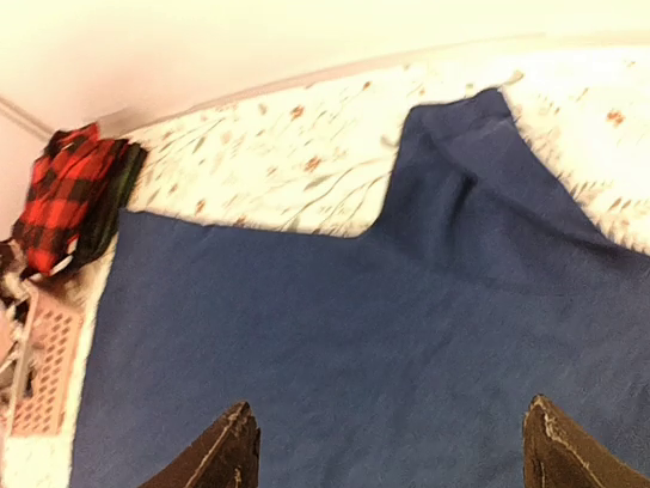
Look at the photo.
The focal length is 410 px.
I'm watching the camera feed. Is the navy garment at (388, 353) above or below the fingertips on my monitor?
In the 2D image, the navy garment at (388, 353) is above the fingertips.
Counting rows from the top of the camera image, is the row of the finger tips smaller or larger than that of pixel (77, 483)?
The row number is smaller for the finger tips.
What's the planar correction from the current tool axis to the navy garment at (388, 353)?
Move the gripper 0.1 inches to the right and 4.5 inches down.
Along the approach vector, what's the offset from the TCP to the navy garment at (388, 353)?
Roughly 5.5 inches ahead of the tips.
